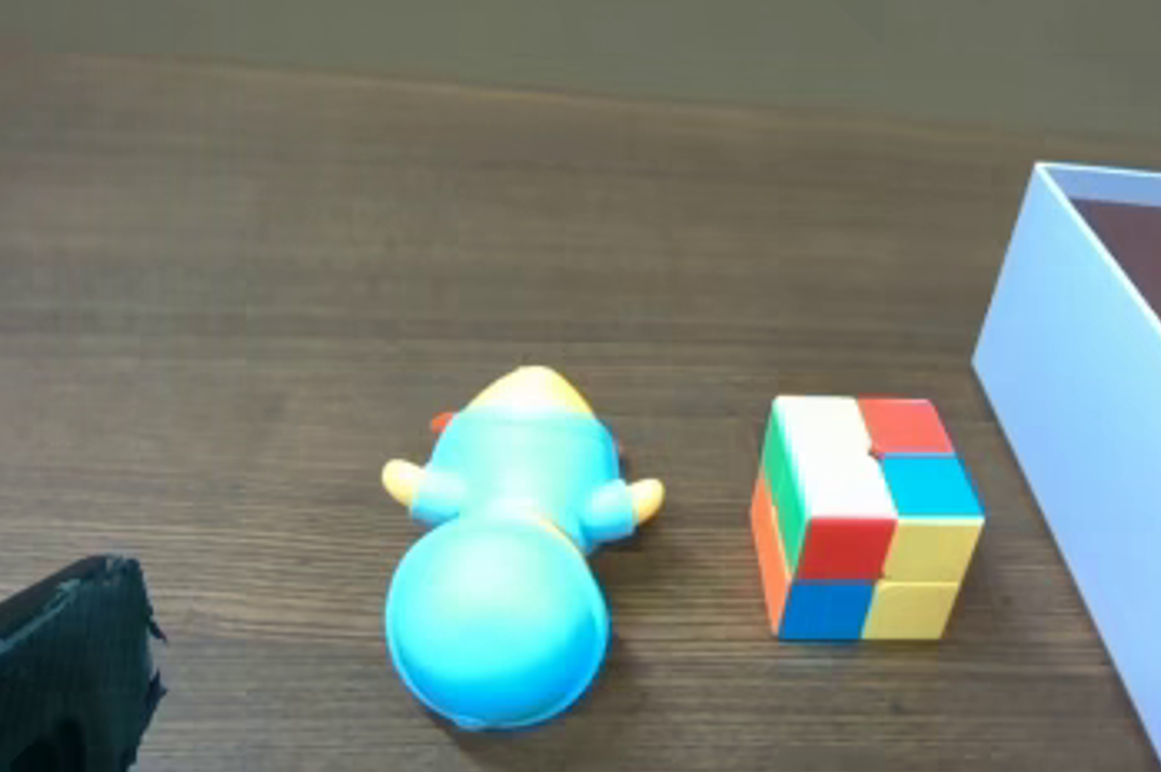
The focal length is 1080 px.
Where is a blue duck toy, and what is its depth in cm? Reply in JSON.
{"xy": [497, 593], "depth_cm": 25.0}
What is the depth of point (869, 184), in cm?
56.3
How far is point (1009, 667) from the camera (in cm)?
30.5
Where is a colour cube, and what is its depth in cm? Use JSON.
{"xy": [873, 510], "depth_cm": 28.2}
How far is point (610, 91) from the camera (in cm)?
62.7
